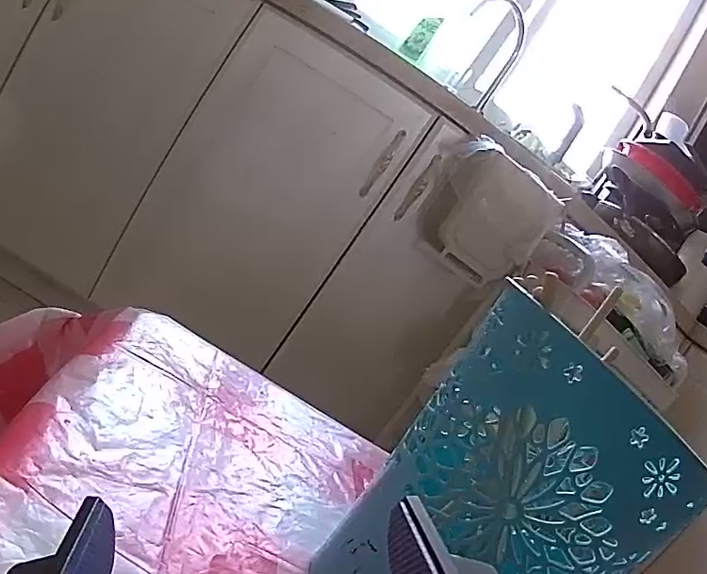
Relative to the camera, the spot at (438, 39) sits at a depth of 61.1 in.
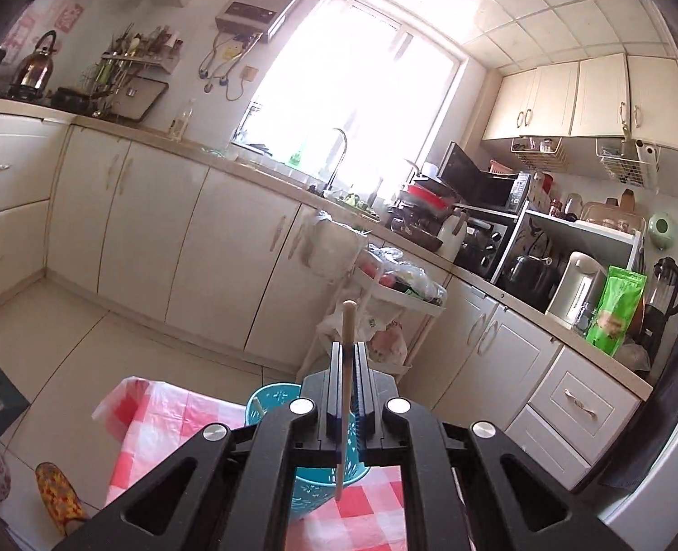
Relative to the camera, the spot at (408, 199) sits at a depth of 54.2 in.
